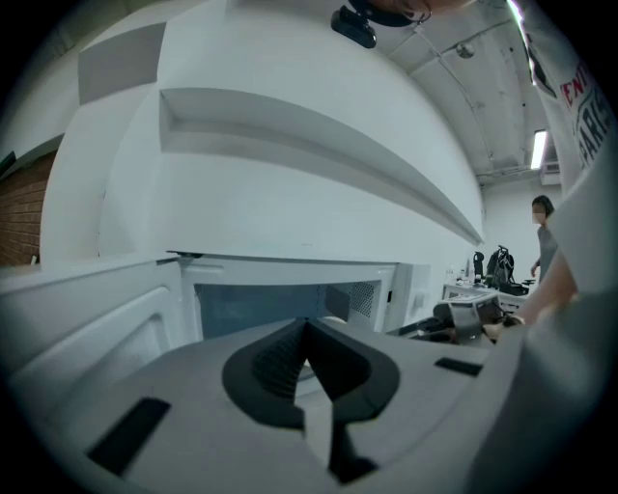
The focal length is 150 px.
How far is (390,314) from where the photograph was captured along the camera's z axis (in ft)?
0.812

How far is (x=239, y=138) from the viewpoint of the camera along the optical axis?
428 millimetres

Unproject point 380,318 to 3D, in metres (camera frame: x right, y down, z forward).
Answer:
(0.137, 0.138, 0.247)

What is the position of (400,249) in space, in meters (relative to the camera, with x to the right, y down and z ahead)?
(0.543, 0.014, 0.792)

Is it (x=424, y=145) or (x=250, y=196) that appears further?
(x=424, y=145)

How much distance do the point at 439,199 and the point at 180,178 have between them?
155.5 centimetres

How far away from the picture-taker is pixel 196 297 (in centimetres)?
13.3

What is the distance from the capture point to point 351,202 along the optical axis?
0.630m

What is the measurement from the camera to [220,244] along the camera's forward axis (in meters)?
0.424

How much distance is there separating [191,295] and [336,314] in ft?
1.048

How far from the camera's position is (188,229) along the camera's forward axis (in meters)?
0.381

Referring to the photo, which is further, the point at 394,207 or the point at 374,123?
the point at 394,207

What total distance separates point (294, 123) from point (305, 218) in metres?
0.359

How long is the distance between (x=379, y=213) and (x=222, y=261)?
2.477 feet

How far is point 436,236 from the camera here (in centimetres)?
104.3

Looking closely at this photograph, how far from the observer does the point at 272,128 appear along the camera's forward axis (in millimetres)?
459

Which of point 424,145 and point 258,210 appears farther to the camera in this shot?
point 424,145

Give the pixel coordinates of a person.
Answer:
[547, 232]
